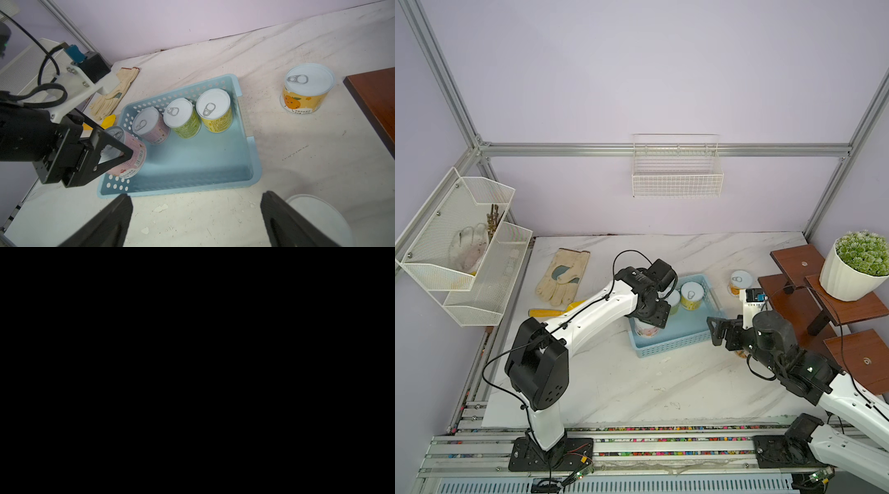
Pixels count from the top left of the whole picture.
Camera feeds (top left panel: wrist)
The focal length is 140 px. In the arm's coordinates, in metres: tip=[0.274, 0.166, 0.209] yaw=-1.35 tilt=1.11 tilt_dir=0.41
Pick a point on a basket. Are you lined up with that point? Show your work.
Basket: pixel (203, 163)
Going straight down, the gripper lands at: (233, 215)
Gap right in the picture ≈ -0.052 m
Gap up in the picture ≈ 0.092 m
Picture right, in the arm's axes = (cos(yaw), sin(yaw)) = (cos(-1.35), sin(-1.35)) = (0.219, -0.976)
Picture up, in the arm's axes = (-sin(yaw), cos(yaw)) = (0.976, 0.219)
Move = gap right · picture right + gap up · picture up = -0.052 · (0.219, -0.976) + 0.092 · (0.976, 0.219) = (0.078, 0.071) m
New position = tip + move = (0.274, 0.166) + (0.078, 0.071) = (0.352, 0.237) m
Distance to move = √(0.078² + 0.071²) = 0.105 m
Lined up (within 0.02 m)? 0.105 ≥ 0.02, so no
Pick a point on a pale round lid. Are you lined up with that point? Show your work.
Pale round lid: pixel (316, 213)
Going straight down, the gripper lands at: (233, 215)
Gap right in the picture ≈ 0.102 m
Gap up in the picture ≈ -0.001 m
Picture right, in the arm's axes = (cos(yaw), sin(yaw)) = (cos(-1.35), sin(-1.35)) = (0.219, -0.976)
Picture up, in the arm's axes = (-sin(yaw), cos(yaw)) = (0.976, 0.219)
Move = gap right · picture right + gap up · picture up = 0.102 · (0.219, -0.976) + (-0.001) · (0.976, 0.219) = (0.021, -0.100) m
New position = tip + move = (0.274, 0.166) + (0.021, -0.100) = (0.295, 0.066) m
Distance to move = √(0.021² + (-0.100)²) = 0.102 m
Lined up (within 0.02 m)? 0.102 ≥ 0.02, so no
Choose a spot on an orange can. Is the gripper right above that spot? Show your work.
Orange can: pixel (308, 90)
Going straight down, the gripper lands at: (233, 215)
Gap right in the picture ≈ 0.165 m
Gap up in the picture ≈ 0.175 m
Picture right, in the arm's axes = (cos(yaw), sin(yaw)) = (cos(-1.35), sin(-1.35)) = (0.219, -0.976)
Picture up, in the arm's axes = (-sin(yaw), cos(yaw)) = (0.976, 0.219)
Move = gap right · picture right + gap up · picture up = 0.165 · (0.219, -0.976) + 0.175 · (0.976, 0.219) = (0.207, -0.123) m
New position = tip + move = (0.274, 0.166) + (0.207, -0.123) = (0.481, 0.043) m
Distance to move = √(0.207² + (-0.123)²) = 0.241 m
Lined up (within 0.02 m)? 0.241 ≥ 0.02, so no
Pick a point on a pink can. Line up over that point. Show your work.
Pink can: pixel (137, 149)
Going straight down, the gripper lands at: (233, 215)
Gap right in the picture ≈ -0.147 m
Gap up in the picture ≈ 0.093 m
Picture right, in the arm's axes = (cos(yaw), sin(yaw)) = (cos(-1.35), sin(-1.35)) = (0.219, -0.976)
Picture up, in the arm's axes = (-sin(yaw), cos(yaw)) = (0.976, 0.219)
Move = gap right · picture right + gap up · picture up = -0.147 · (0.219, -0.976) + 0.093 · (0.976, 0.219) = (0.059, 0.164) m
New position = tip + move = (0.274, 0.166) + (0.059, 0.164) = (0.333, 0.330) m
Distance to move = √(0.059² + 0.164²) = 0.174 m
Lined up before the move (within 0.02 m)? 0.174 ≥ 0.02, so no
